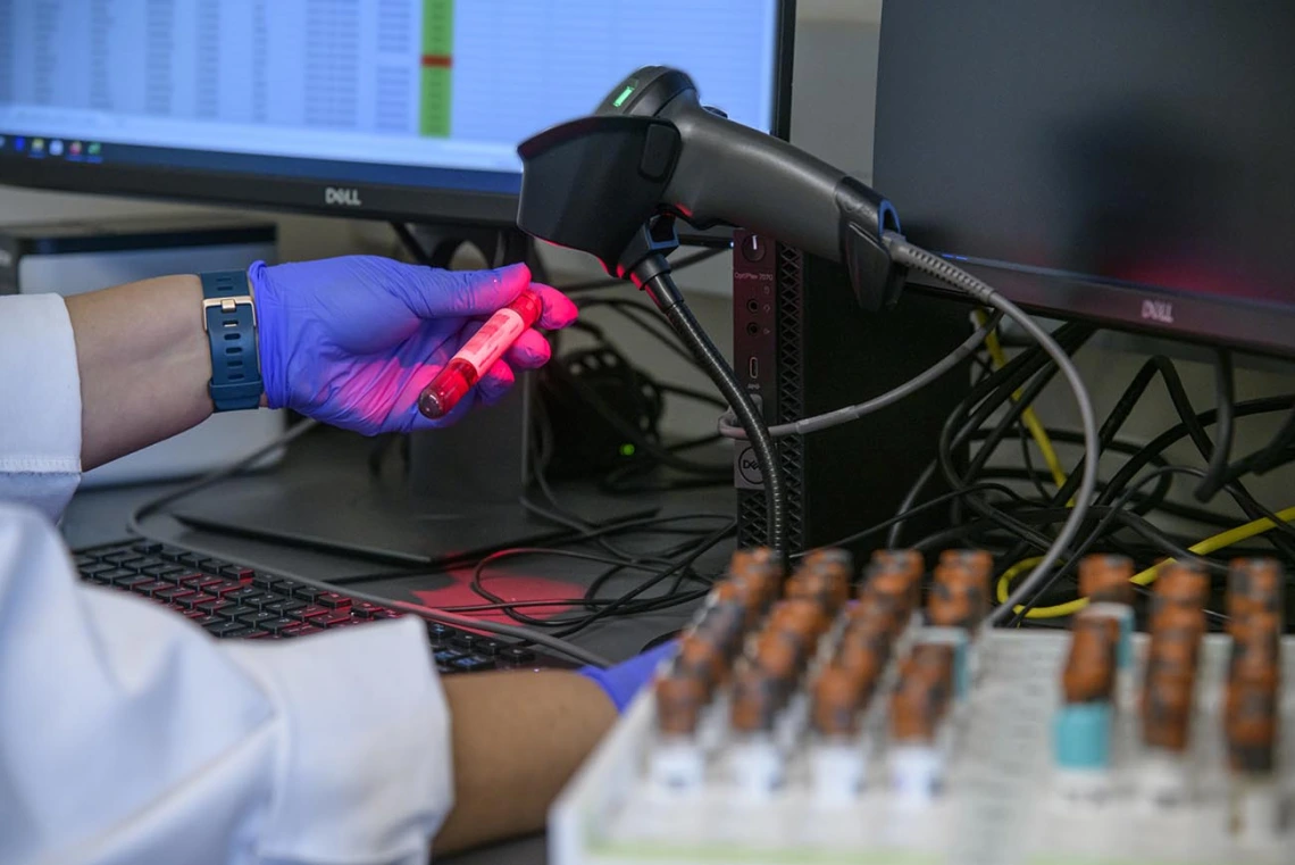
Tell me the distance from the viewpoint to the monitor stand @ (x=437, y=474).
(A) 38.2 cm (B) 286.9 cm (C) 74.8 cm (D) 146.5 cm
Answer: (D)
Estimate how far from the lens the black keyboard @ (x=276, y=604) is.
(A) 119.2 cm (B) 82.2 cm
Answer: (A)
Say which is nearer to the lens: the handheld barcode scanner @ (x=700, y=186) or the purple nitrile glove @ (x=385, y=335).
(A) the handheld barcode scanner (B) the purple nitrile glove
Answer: (A)
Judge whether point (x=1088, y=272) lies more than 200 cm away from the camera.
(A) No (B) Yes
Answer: (A)
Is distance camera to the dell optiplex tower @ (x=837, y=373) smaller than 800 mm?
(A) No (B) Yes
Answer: (A)
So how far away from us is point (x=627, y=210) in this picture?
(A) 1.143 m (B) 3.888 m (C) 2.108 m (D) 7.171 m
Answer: (A)
